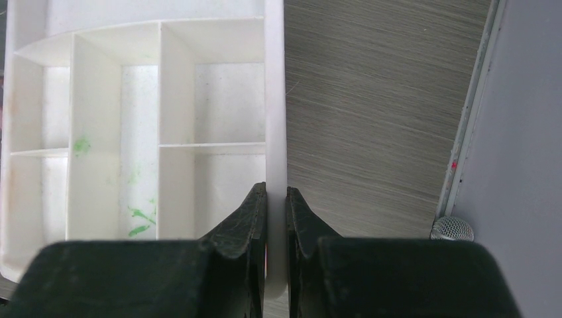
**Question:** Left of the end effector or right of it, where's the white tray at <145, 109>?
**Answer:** left

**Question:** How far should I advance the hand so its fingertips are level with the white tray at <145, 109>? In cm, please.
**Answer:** roughly 6.1 cm

